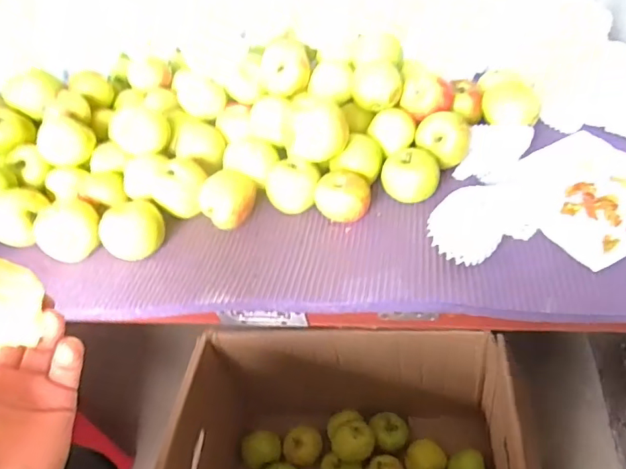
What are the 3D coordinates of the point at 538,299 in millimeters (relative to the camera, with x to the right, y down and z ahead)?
(210, 61, 453)

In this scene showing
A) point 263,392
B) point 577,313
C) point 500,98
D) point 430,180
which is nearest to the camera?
point 577,313

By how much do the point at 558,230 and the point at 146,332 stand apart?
723 mm

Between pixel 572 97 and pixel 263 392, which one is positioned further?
pixel 263 392

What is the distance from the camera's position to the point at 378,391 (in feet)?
2.630

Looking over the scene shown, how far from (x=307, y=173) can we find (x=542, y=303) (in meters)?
0.288

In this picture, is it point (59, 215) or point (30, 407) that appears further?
point (59, 215)

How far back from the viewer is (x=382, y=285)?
489mm

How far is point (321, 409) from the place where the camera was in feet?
2.694

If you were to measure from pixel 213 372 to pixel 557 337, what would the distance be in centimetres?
56.3

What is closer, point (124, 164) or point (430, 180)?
point (430, 180)

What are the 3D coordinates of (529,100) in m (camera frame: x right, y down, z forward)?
(0.259, -0.161, 0.583)

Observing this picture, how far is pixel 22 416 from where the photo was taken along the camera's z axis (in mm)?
303

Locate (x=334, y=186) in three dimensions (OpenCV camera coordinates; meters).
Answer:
(0.023, -0.052, 0.542)

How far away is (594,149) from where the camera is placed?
577mm

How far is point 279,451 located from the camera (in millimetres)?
792

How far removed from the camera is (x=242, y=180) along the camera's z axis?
573mm

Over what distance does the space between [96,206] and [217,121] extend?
7.42 inches

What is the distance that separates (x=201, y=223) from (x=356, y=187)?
19.5 cm

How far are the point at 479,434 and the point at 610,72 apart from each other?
53.9 cm

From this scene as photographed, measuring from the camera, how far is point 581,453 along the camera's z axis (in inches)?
29.53

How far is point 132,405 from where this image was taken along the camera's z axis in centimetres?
91.5

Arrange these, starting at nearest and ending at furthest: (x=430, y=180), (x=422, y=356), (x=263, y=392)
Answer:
(x=430, y=180) → (x=422, y=356) → (x=263, y=392)
